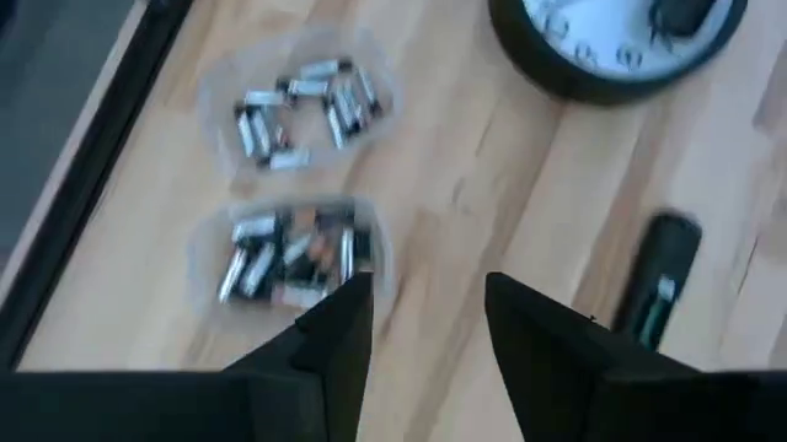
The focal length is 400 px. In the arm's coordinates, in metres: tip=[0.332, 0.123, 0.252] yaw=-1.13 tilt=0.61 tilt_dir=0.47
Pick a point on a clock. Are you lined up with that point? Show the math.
Clock: pixel (603, 49)
Where the gripper would land if lowered straight down: (415, 320)
Error right in the image ≈ 0.159 m
Error up in the image ≈ 0.220 m
Image right, in the arm's axes = (cos(yaw), sin(yaw)) = (cos(-1.13), sin(-1.13)) = (0.427, -0.904)
Image up, in the arm's axes = (-sin(yaw), cos(yaw)) = (0.904, 0.427)
Move = error right * image right + error up * image up = 0.159 * (0.427, -0.904) + 0.220 * (0.904, 0.427) = (0.267, -0.050) m
New position = tip + move = (0.332, 0.123) + (0.267, -0.050) = (0.599, 0.073) m
Length of the move = sqrt(0.267^2 + (-0.050)^2) = 0.272 m
Lined up (within 0.02 m)? 0.272 >= 0.02, so no
